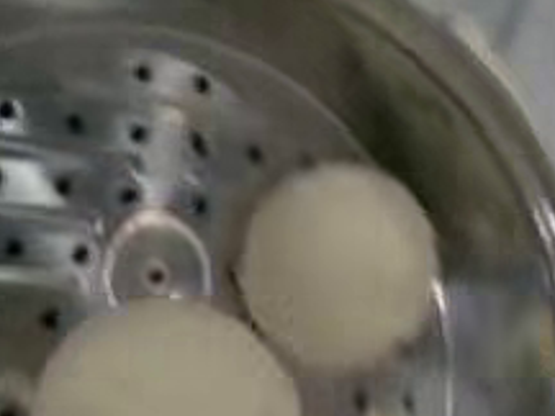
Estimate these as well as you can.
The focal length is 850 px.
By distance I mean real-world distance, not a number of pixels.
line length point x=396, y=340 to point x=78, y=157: 5.2 inches
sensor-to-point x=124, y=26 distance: 12.1 inches
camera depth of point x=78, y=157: 11.6 inches
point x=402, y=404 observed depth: 13.7 inches
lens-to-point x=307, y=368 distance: 12.9 inches
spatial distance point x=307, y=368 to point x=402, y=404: 1.8 inches
